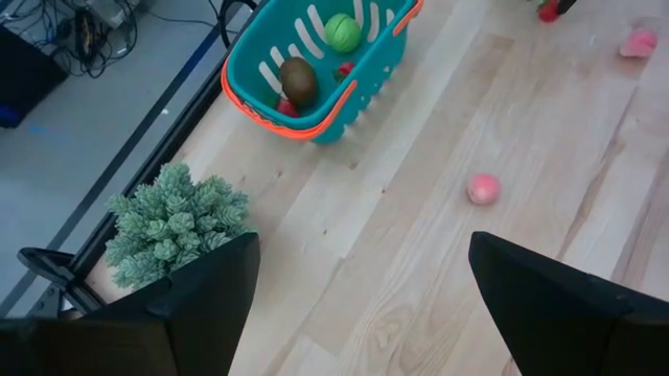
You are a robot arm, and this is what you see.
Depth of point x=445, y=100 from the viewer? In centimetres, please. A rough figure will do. about 42cm
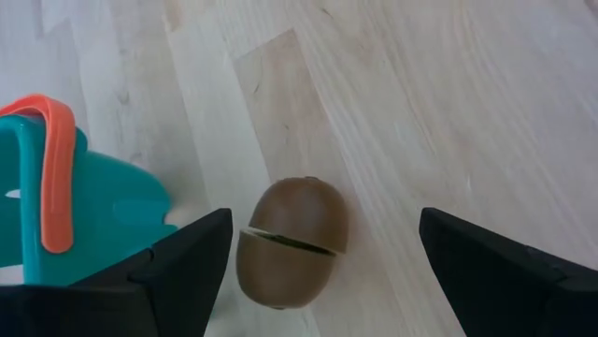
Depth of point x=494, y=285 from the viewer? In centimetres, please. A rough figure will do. about 7cm
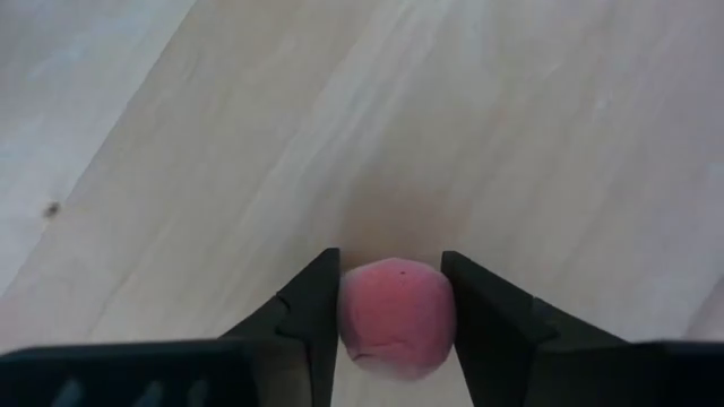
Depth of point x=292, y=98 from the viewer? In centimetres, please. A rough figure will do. about 11cm
